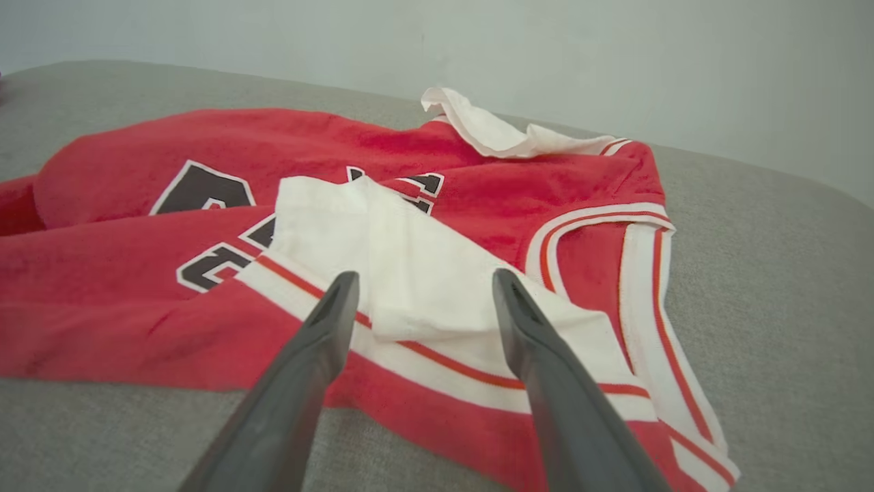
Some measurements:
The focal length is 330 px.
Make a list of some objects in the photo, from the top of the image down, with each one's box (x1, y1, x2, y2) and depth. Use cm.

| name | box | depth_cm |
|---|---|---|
| white cloth | [421, 87, 613, 158] | 20.9 |
| red sports jersey | [0, 109, 738, 491] | 13.8 |
| white cloth | [270, 177, 623, 380] | 13.0 |

